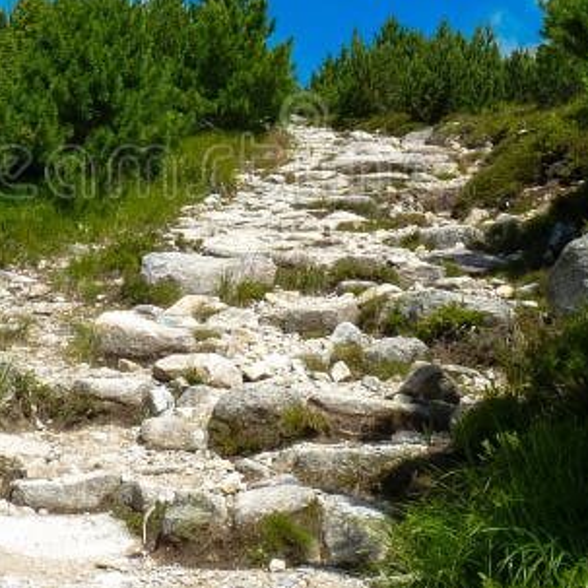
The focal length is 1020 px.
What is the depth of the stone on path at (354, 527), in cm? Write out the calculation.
Edge pixels: (343, 496), (343, 568)
True size ≈ 29.7 cm
Apparent size = 568 − 496 = 72 px
Distance from the camera = focal length × true size ÷ apparent size = 1020 × 29.7 ÷ 72 = 420.8 cm
